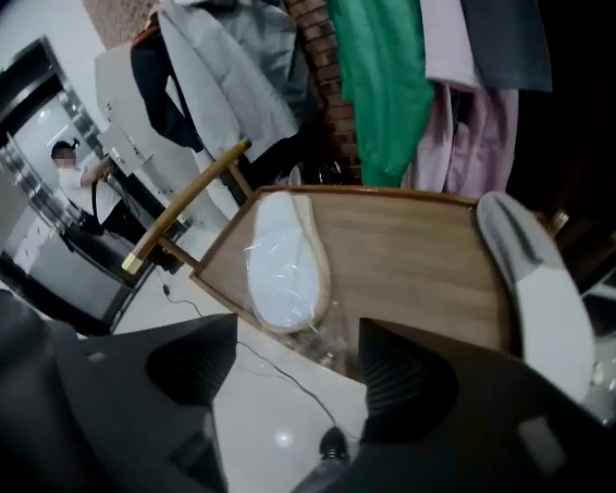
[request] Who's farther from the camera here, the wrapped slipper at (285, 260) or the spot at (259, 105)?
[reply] Looks like the spot at (259, 105).
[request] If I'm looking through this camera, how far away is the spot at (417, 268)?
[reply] Estimated at 19.7 centimeters.
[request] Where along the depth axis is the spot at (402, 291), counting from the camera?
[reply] Looks like 18.9 centimeters.
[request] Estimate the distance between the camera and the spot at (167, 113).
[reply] About 37.5 centimeters.
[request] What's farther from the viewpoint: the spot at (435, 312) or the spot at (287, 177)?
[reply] Farther: the spot at (287, 177)
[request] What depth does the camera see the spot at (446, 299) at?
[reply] Depth: 16.1 centimeters.
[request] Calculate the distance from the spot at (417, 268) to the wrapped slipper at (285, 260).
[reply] Around 17.1 centimeters, point to point.
